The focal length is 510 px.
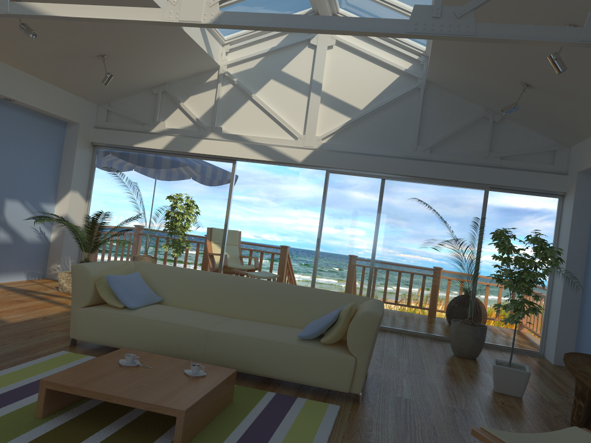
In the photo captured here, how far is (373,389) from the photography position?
12.9ft

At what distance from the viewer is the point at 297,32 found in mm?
2842

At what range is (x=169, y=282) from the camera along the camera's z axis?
14.8ft

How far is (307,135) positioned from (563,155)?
10.4 feet

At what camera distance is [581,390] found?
3.47 metres

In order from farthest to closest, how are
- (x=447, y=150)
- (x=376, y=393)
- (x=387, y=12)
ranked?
(x=447, y=150)
(x=387, y=12)
(x=376, y=393)

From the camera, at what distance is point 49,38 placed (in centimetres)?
543

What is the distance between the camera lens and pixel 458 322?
5568mm

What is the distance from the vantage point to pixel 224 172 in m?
7.12

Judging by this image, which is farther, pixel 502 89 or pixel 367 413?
pixel 502 89

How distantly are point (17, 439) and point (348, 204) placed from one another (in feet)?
16.2

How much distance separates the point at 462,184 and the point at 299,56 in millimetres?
2750

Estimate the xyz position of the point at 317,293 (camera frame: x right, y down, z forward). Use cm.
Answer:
(18, 62, 435)

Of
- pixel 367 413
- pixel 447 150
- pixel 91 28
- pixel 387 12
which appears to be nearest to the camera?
pixel 367 413

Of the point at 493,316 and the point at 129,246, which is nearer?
the point at 493,316

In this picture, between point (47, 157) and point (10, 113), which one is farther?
point (47, 157)

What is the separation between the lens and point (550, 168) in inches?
245

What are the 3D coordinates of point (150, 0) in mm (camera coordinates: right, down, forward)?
(-1462, -2238, 5174)

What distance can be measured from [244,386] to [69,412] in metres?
1.22

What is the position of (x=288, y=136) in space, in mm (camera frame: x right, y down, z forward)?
(-90, -1145, 6932)

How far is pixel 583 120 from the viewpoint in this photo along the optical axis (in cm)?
523

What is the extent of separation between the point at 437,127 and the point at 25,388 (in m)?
5.38

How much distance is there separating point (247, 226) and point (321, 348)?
998cm
